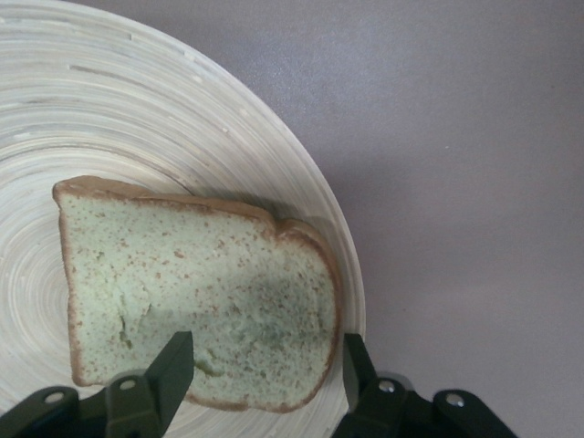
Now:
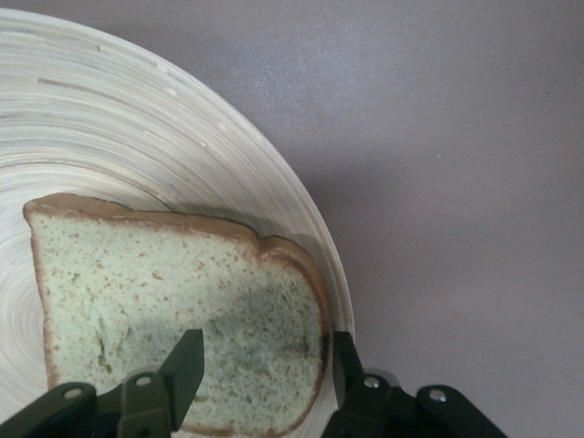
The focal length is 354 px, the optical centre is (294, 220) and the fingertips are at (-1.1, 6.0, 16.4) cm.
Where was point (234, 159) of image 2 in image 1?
[253, 144]
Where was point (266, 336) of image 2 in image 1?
[281, 312]
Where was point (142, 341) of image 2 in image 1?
[163, 317]
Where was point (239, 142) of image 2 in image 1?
[259, 127]
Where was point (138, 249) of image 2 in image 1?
[161, 228]
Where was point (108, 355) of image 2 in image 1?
[129, 331]
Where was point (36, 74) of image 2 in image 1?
[70, 61]
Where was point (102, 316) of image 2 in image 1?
[124, 293]
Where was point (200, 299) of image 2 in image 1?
[219, 277]
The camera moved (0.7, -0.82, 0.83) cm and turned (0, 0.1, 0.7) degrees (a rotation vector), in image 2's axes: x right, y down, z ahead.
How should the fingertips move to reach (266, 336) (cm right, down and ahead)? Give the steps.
In image 1: (281, 312)
Lens distortion: small
Without the rotation = (281, 312) rotated by (0, -0.1, -0.7) degrees = (282, 312)
Parallax in y = 312 - 336 = -24 px
Pixels from centre = 312 - 220 = 92 px
Depth = (focal length * move down - pixels from centre * move ahead) / parallax = (354 * (-0.82) - 92 * 0.83) / (-24) = (-290.28 - 76.36) / (-24) = -366.64 / (-24) = 15.3 cm
Right of the camera = (x - centre x) * depth / focal length = (266 - 294) * 15.3 / 354 = -1.2 cm
Down from the camera = (y - centre y) * depth / focal length = (336 - 220) * 15.3 / 354 = 5.0 cm
From the fingertips = (right, down, depth) - fingertips = (-1.2, 5.0, 15.3) - (-1.1, 6.0, 16.4) = (-0.1, -1.0, -1.1) cm
Between the fingers? maybe
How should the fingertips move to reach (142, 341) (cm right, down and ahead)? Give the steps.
In image 1: (163, 317)
Lens distortion: small
Without the rotation = (163, 317) rotated by (0, -0.1, -0.7) degrees = (163, 319)
Parallax in y = 319 - 341 = -22 px
Pixels from centre = 319 - 220 = 99 px
Depth = (focal length * move down - pixels from centre * move ahead) / parallax = (354 * (-0.82) - 99 * 0.83) / (-22) = (-290.28 - 82.17) / (-22) = -372.45 / (-22) = 16.9 cm
Right of the camera = (x - centre x) * depth / focal length = (142 - 294) * 16.9 / 354 = -7.3 cm
Down from the camera = (y - centre y) * depth / focal length = (341 - 220) * 16.9 / 354 = 5.8 cm
From the fingertips = (right, down, depth) - fingertips = (-7.3, 5.8, 16.9) - (-1.1, 6.0, 16.4) = (-6.2, -0.2, 0.5) cm
Between the fingers? no
